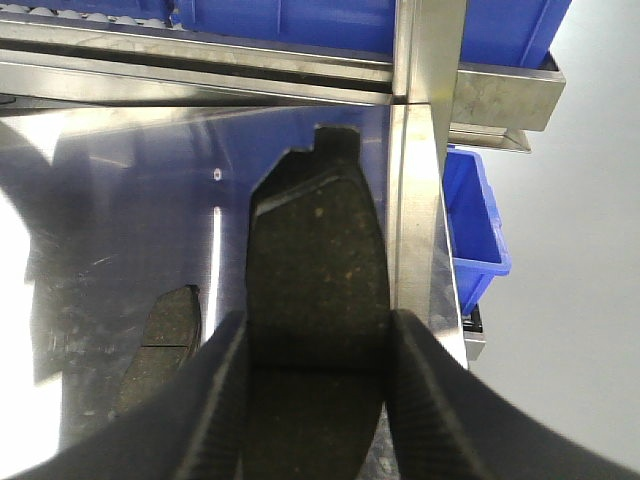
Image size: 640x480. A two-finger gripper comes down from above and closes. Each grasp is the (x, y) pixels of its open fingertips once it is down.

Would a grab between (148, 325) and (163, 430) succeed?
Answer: No

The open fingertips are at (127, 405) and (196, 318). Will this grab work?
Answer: No

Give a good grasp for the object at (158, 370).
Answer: [[130, 339], [213, 349]]

